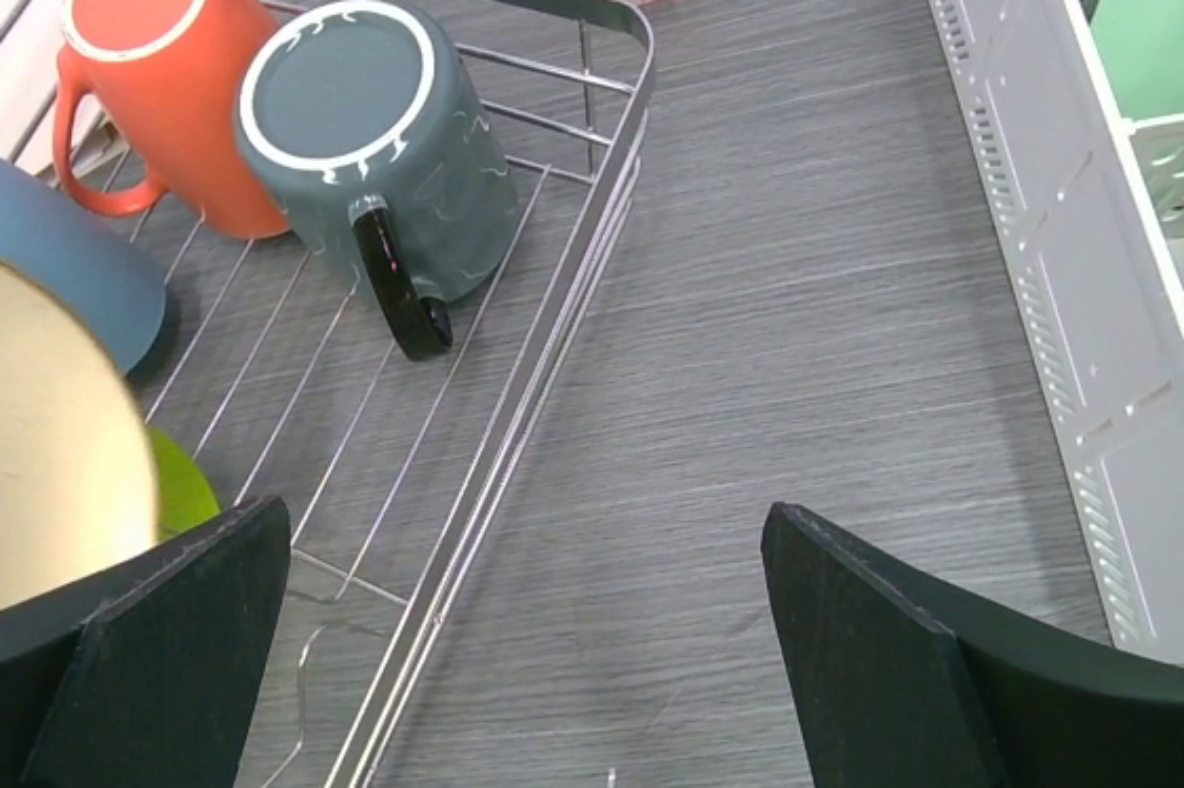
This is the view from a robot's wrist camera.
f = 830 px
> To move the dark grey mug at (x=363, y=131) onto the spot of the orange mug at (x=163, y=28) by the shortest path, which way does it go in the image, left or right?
left
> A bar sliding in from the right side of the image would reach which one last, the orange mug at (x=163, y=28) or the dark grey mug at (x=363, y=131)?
the orange mug
